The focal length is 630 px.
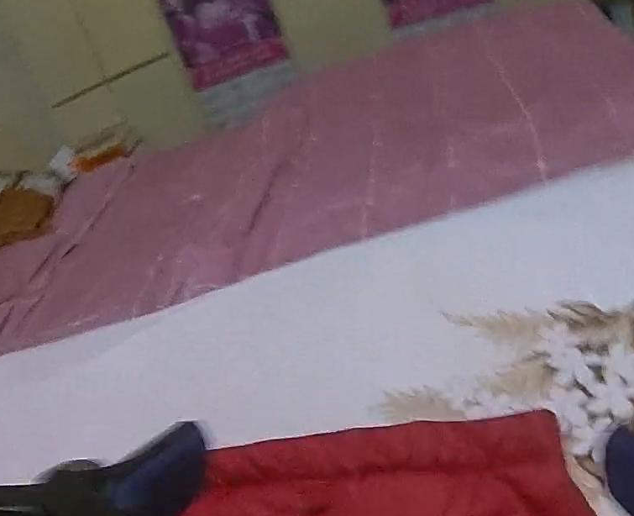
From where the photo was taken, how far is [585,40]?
4.314 ft

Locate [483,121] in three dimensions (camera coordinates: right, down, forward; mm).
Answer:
(308, -259, 1131)

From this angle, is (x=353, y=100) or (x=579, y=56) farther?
(x=353, y=100)

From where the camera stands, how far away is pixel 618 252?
32.1 centimetres

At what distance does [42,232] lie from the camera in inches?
61.26

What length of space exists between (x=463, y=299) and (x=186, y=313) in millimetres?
199

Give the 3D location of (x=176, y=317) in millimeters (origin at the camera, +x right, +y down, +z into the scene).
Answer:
(-101, 41, 440)

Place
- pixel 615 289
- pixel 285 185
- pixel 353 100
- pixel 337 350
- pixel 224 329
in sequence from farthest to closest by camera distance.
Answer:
pixel 353 100
pixel 285 185
pixel 224 329
pixel 337 350
pixel 615 289

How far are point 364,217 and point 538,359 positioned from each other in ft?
2.315

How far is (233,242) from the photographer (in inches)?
41.91

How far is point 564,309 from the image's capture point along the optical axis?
303 mm

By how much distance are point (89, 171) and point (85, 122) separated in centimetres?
42.1

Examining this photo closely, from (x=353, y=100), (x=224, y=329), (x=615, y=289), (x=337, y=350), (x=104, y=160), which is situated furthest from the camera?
(x=104, y=160)

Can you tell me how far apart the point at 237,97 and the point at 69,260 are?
3.362 feet

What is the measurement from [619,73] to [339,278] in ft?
3.237

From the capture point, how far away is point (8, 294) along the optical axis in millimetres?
1334

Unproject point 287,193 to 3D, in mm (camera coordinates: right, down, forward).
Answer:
(-55, -118, 1154)

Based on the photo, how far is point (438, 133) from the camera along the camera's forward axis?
115.2 cm

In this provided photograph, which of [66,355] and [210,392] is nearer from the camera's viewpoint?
[210,392]

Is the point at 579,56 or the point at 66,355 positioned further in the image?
the point at 579,56

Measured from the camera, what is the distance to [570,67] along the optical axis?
3.961ft

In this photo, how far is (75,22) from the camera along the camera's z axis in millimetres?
2043

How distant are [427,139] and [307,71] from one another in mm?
1106
